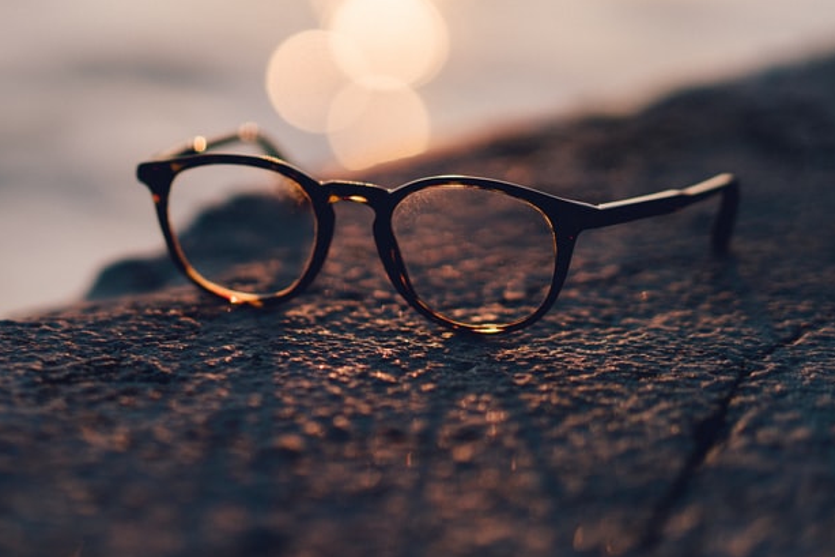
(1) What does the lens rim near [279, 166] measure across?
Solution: I'd estimate 6.2cm.
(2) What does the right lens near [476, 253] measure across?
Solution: I'd estimate 4.3cm.
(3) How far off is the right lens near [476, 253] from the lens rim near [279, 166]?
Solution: Approximately 7.3cm.
